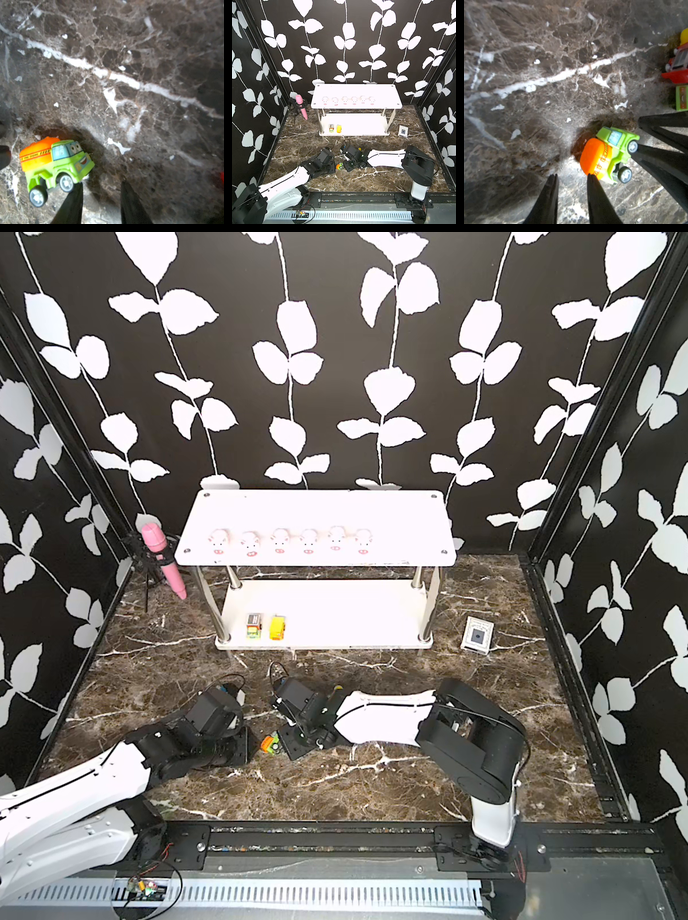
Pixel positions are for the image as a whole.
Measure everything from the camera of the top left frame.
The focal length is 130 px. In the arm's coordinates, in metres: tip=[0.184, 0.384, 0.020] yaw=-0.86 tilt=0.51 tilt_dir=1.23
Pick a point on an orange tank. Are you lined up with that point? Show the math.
Orange tank: at (38, 153)
Where the gripper would land: (102, 180)
Offset right in the image ~ -0.042 m
Offset up in the image ~ 0.025 m
Image right, in the arm's axes = (cos(yaw), sin(yaw)) = (cos(-0.86), sin(-0.86)) = (0.652, -0.758)
Image up, in the arm's axes = (-sin(yaw), cos(yaw)) = (0.758, 0.652)
Move = offset right * image right + offset up * image up = -0.042 * (0.652, -0.758) + 0.025 * (0.758, 0.652) = (-0.008, 0.048) m
Target = tip + move = (0.184, 0.384) + (-0.008, 0.048) = (0.176, 0.432) m
Distance to move = sqrt((-0.008)**2 + 0.048**2) = 0.049 m
Lined up (within 0.02 m)? 0.049 >= 0.02, so no
